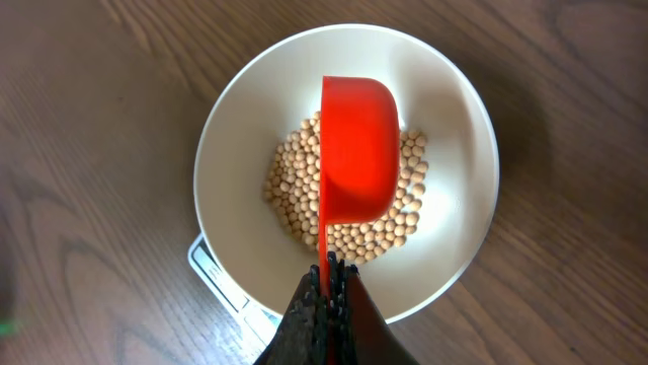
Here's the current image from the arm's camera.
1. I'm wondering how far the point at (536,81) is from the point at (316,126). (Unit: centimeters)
17.3 centimeters
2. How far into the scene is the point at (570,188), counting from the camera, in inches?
9.3 inches
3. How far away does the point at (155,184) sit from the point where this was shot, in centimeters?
32.9 centimeters
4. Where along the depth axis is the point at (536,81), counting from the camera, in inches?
9.9 inches
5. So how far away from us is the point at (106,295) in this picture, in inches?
12.9 inches
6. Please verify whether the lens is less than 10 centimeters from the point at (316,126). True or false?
false
